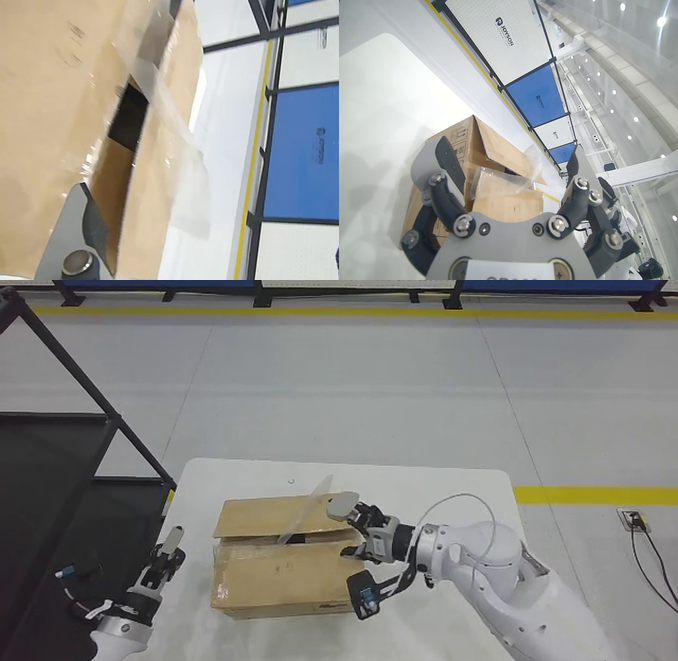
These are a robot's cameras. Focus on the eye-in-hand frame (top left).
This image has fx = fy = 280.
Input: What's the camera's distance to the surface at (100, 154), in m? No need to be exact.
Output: 0.25
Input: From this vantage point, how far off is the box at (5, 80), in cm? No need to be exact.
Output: 20
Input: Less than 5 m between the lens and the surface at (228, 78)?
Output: Yes.
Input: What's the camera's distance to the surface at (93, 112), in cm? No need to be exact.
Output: 24
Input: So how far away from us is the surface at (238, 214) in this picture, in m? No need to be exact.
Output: 2.16
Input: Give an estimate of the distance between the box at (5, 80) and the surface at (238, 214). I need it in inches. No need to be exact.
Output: 84
